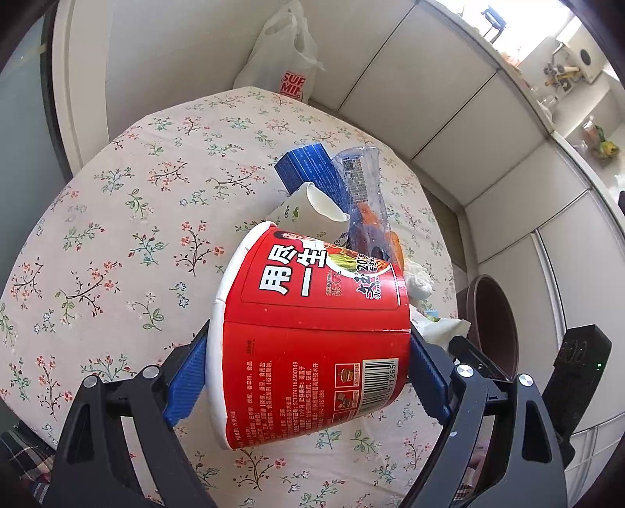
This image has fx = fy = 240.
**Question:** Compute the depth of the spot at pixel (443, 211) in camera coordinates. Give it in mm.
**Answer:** ~1074 mm

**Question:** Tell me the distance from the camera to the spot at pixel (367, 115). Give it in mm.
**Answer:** ~880 mm

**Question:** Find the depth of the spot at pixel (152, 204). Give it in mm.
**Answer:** ~220 mm

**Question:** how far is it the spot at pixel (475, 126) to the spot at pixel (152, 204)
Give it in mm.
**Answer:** ~1139 mm

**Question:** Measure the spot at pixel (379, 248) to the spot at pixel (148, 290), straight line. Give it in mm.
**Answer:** ~225 mm

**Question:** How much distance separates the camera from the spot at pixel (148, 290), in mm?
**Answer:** ~183 mm

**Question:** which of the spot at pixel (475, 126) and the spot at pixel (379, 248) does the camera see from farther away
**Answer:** the spot at pixel (475, 126)

